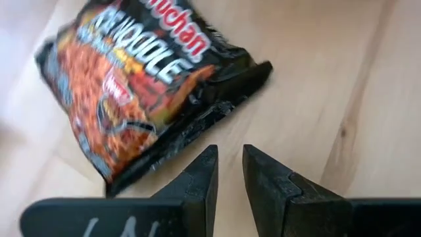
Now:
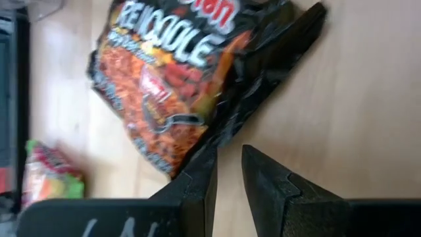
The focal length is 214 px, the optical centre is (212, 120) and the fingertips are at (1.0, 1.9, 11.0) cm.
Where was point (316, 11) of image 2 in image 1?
[267, 66]
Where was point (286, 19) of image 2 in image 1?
[243, 65]
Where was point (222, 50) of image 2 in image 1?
[188, 74]
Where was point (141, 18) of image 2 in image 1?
[119, 26]
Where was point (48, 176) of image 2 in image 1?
out of view
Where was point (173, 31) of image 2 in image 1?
[149, 47]
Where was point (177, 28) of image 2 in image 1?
[154, 45]
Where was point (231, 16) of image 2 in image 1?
[202, 50]
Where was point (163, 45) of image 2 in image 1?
[136, 56]
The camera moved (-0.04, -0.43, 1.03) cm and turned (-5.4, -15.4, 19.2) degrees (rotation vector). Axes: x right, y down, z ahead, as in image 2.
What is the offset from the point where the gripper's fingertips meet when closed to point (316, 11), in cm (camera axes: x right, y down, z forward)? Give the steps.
Match in image 1: (267, 66)
Lens distortion: small, but there's too little parallax to triangulate reliably
Estimated depth ≈ 9.4 cm
Right of the camera = (x - centre x) × depth / focal length = (316 - 212) × 9.4 / 214 = 4.6 cm
Down from the camera = (y - centre y) × depth / focal length = (11 - 120) × 9.4 / 214 = -4.8 cm
Offset = (right, down, depth) - fingertips = (4.6, -4.8, 9.4) - (1.0, 1.9, 11.0) = (3.6, -6.7, -1.6) cm
Would the fingertips close on that exact spot? no
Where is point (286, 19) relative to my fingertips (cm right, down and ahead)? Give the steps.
Match in image 1: (243, 65)
Lens distortion: small
With the camera's turn undone = (243, 65) rotated by (5.4, 15.4, -19.2) degrees = (280, 20)
Shift in x = 280 - 286 = -6 px, too small to triangulate
Estimated depth ≈ 9.3 cm
Right of the camera = (x - centre x) × depth / focal length = (286 - 212) × 9.3 / 214 = 3.2 cm
Down from the camera = (y - centre y) × depth / focal length = (19 - 120) × 9.3 / 214 = -4.4 cm
Offset = (right, down, depth) - fingertips = (3.2, -4.4, 9.3) - (1.0, 1.9, 11.0) = (2.2, -6.3, -1.7) cm
Would the fingertips close on that exact spot? no
